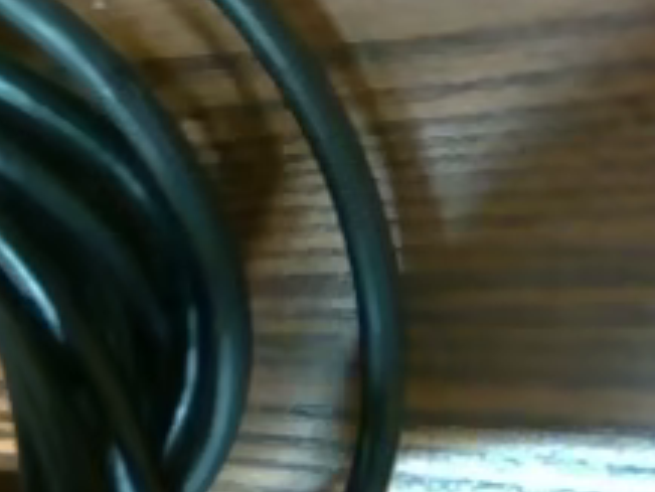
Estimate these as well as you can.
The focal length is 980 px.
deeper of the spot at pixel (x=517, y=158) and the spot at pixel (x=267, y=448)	the spot at pixel (x=267, y=448)
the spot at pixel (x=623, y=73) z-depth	85 millimeters
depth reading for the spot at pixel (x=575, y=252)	93 millimeters
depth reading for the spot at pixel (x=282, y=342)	106 millimeters
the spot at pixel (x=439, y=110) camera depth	91 millimeters
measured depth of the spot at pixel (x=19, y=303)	84 millimeters
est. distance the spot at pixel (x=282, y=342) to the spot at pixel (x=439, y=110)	30 millimeters
